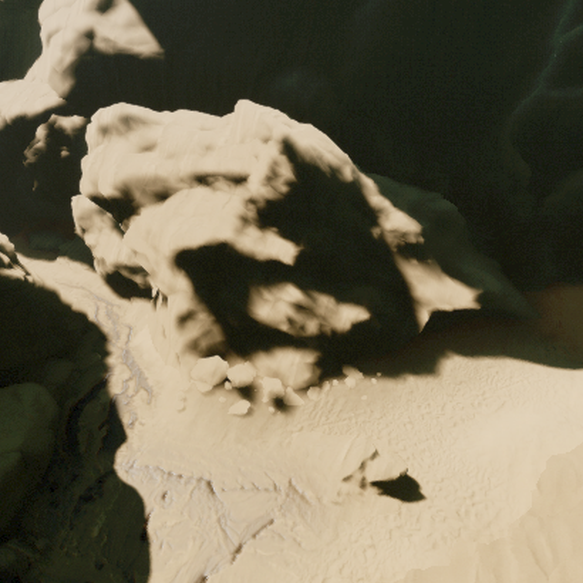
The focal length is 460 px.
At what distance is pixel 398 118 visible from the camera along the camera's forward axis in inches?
1325

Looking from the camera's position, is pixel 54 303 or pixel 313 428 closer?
pixel 313 428

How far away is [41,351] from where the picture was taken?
21348 millimetres

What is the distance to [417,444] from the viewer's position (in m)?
20.5

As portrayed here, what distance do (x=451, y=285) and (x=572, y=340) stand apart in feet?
28.7

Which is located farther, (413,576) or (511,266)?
(511,266)

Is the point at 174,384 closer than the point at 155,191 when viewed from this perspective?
Yes

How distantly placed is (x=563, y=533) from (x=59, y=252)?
35.7 meters

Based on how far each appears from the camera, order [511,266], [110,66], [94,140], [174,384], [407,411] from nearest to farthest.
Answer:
[174,384], [407,411], [94,140], [110,66], [511,266]

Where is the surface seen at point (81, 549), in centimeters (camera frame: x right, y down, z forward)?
(-718, 883, 1413)

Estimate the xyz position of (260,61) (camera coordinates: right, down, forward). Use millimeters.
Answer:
(-2319, -15841, 34300)

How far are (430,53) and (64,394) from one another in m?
29.7

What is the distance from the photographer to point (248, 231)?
23.5 m

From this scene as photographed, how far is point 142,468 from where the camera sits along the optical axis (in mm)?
17455

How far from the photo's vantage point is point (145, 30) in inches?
1254

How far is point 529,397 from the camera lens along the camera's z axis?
24.0 m

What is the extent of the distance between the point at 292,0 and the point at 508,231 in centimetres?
2248

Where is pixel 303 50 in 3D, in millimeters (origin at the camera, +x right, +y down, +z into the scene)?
(677, -16687, 34735)

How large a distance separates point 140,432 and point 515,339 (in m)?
22.6

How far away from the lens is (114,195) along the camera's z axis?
23824mm

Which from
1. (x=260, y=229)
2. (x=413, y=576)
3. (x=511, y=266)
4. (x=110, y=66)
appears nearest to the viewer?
(x=413, y=576)

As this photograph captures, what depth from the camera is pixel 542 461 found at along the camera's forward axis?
19132 mm

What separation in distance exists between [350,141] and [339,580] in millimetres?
27637
